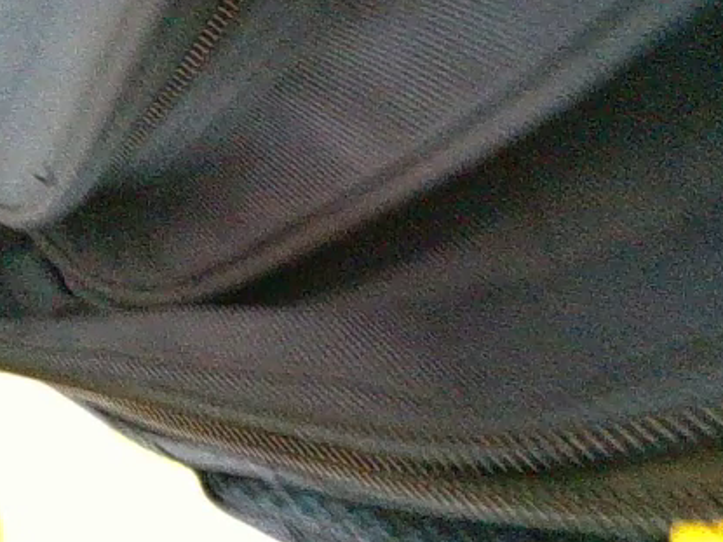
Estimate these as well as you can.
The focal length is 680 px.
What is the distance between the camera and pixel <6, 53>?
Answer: Around 148 mm
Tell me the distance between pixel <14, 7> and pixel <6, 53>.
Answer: Around 11 mm
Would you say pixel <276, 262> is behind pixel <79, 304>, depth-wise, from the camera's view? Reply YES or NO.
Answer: NO
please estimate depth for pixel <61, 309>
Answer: Around 159 mm
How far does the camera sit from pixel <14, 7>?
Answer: Around 143 mm
